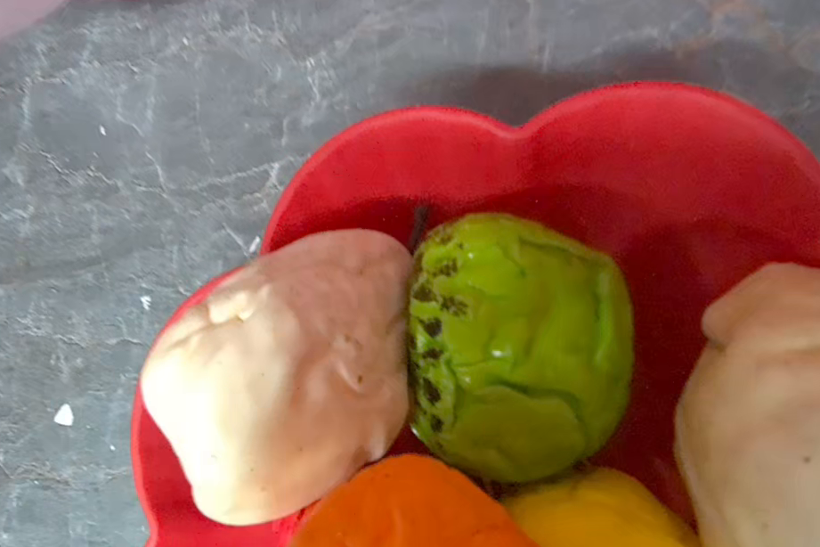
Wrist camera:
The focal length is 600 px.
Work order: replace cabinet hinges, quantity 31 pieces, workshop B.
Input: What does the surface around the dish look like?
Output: It is a grey, stone-like surface with pale veins.
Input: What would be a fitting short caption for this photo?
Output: Wrinkled, colourful objects in a dish
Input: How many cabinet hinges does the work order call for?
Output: The work order calls for 31 pieces.
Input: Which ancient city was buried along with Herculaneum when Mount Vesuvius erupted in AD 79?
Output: Pompeii was buried in that eruption.
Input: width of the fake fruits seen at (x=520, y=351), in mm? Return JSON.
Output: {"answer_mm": 58}
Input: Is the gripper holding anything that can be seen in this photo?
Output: No, nothing can be seen being held by a gripper.
